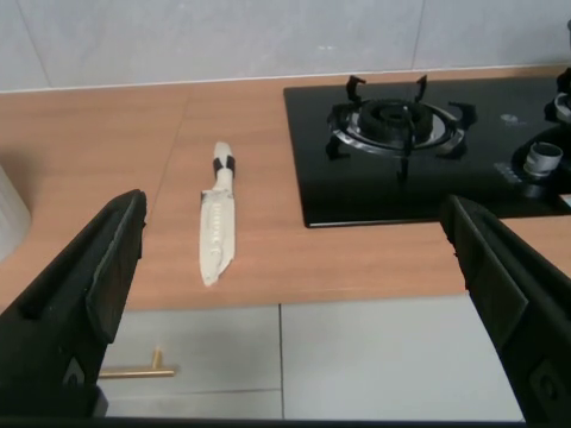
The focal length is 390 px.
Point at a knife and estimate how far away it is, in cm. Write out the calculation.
Location: (215, 219)
Edge pixels: (200, 214), (234, 214)
Size in pixels = 234 - 200 = 34 px
Physical size ~ 4.3 cm
Depth = focal length * physical size / size in pixels = 390 * 4.3 / 34 = 49.3 cm
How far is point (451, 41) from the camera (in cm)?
84.3
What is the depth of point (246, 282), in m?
0.411
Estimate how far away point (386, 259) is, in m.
0.429
